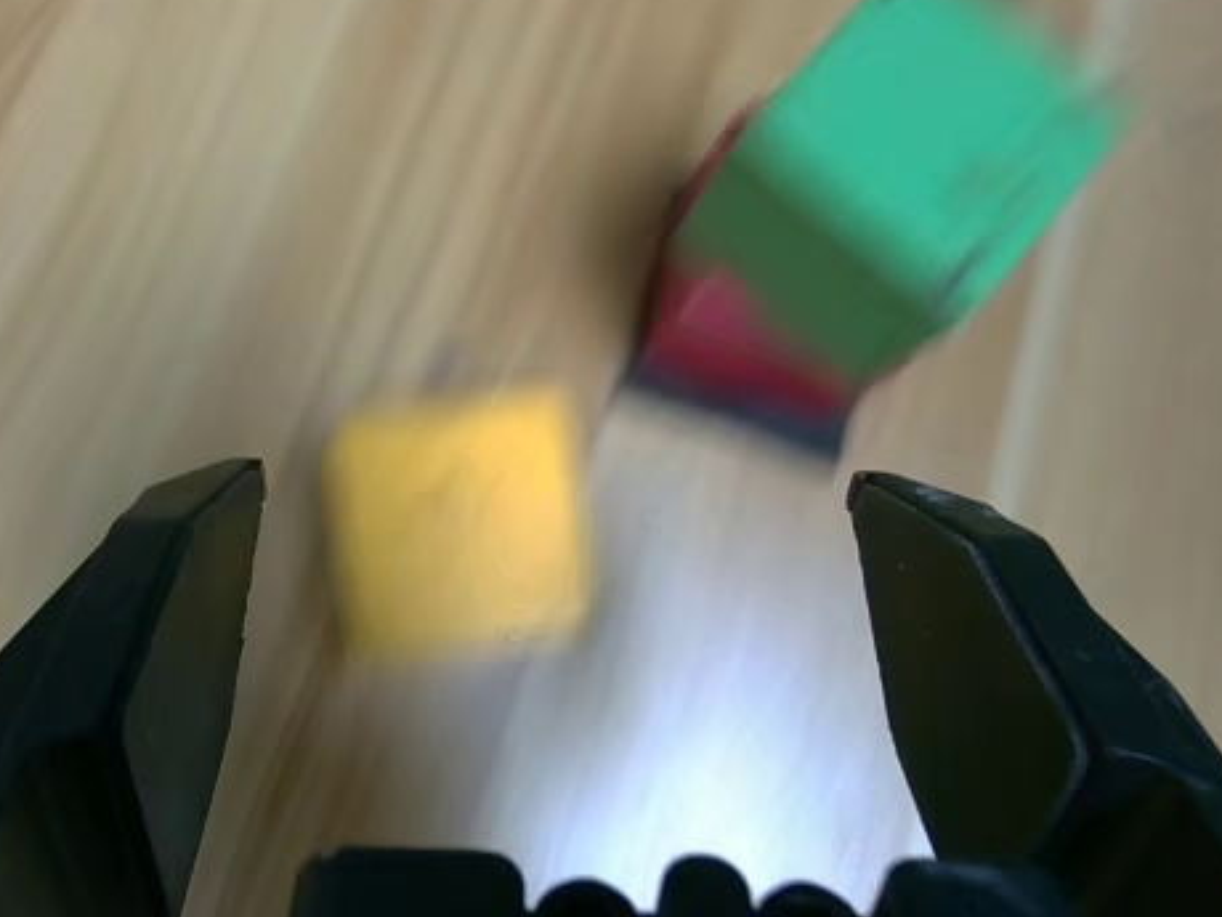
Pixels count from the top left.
A hand sweeping in sideways from the left side of the frame would come level with which one first, the yellow block at (452, 495) or the green block at (883, 195)?
the yellow block

Picture this frame reflected across its vertical center line. On which side of the yellow block at (452, 495), left or right, does the green block at (883, 195) land?
left

